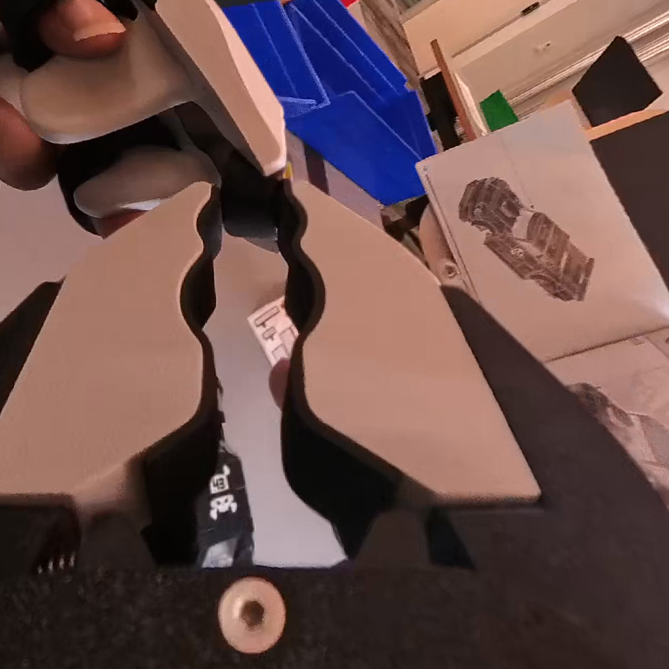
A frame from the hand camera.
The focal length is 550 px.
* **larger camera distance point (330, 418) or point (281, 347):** point (281, 347)
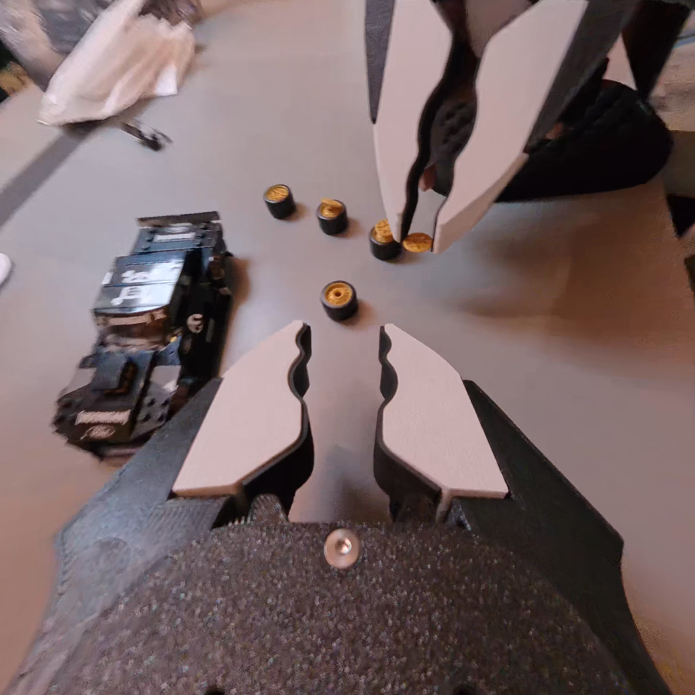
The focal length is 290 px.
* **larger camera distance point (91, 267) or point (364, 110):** point (364, 110)
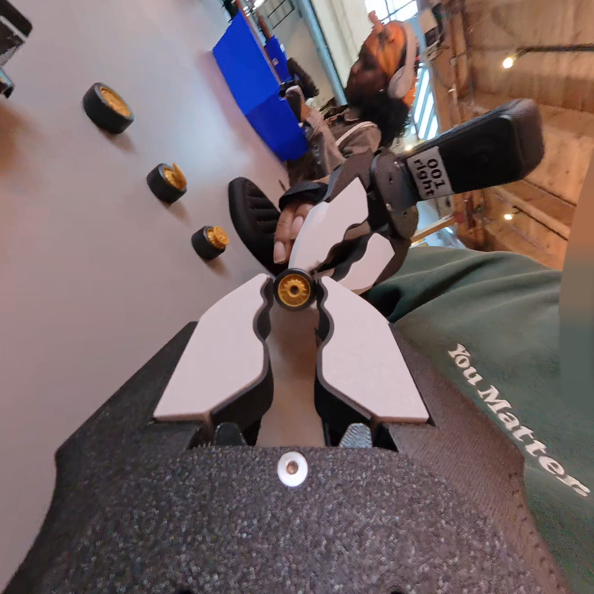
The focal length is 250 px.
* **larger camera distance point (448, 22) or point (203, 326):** point (448, 22)
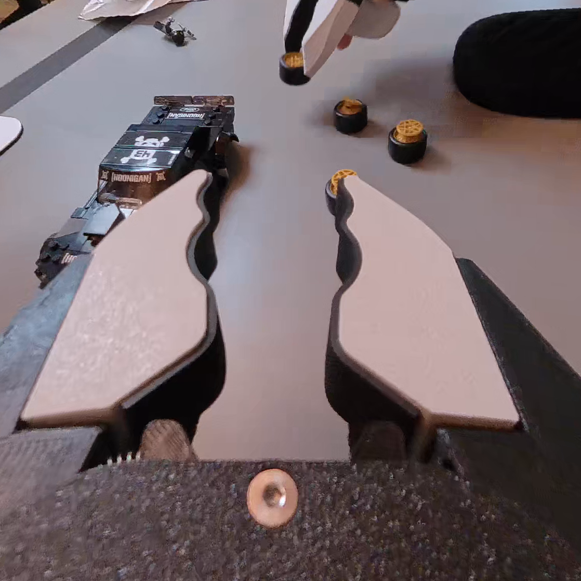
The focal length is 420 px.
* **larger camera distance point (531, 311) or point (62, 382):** point (531, 311)
